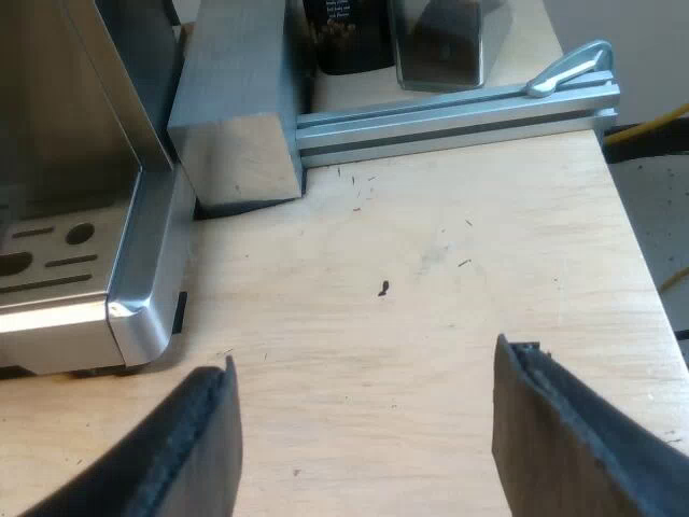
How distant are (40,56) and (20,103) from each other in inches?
1.68

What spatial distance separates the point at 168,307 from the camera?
0.411m

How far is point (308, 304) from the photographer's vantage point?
0.430 metres

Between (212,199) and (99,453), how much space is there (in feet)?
0.650

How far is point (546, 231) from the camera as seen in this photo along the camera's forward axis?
1.434ft

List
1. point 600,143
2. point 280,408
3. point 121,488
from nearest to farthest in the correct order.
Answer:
point 121,488, point 280,408, point 600,143

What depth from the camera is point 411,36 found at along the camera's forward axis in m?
0.540

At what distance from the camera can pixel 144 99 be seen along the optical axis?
42.9 cm

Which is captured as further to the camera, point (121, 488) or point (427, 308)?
point (427, 308)

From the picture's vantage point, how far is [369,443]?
357 millimetres

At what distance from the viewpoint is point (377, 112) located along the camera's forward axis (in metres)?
0.504

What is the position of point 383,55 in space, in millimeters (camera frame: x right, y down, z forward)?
(26, -191, 588)

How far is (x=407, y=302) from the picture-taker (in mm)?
417

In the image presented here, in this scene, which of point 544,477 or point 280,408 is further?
point 280,408

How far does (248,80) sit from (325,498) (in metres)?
0.295

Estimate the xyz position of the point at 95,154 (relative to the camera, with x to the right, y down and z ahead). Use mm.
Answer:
(-179, -80, 459)

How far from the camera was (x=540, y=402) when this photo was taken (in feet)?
0.323

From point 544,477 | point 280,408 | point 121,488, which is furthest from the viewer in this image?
point 280,408

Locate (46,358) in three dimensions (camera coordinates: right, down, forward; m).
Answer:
(-0.179, 0.051, 0.386)

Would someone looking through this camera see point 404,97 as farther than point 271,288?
Yes

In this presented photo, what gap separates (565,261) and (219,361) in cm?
22.7

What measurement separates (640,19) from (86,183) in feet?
3.572

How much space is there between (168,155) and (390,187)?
6.32 inches
